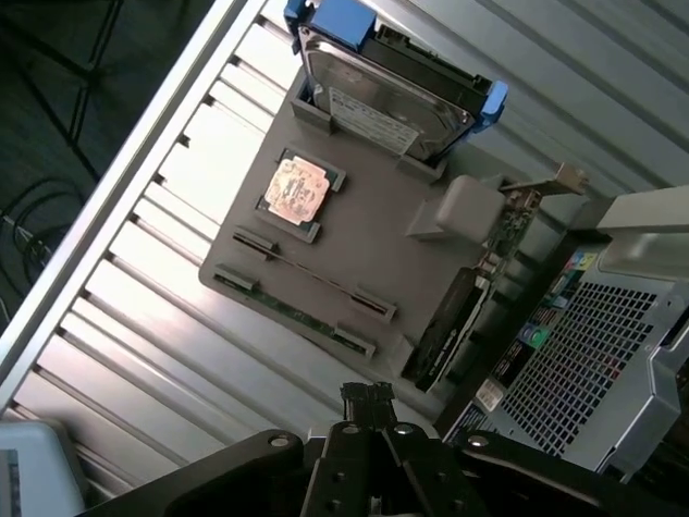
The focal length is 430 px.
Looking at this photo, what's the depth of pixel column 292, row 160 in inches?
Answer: Pixel column 292, row 160 sits about 13.7 inches away.
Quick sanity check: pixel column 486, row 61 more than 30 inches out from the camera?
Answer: no
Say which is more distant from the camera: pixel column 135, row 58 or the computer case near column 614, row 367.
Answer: Pixel column 135, row 58 sits farther back.
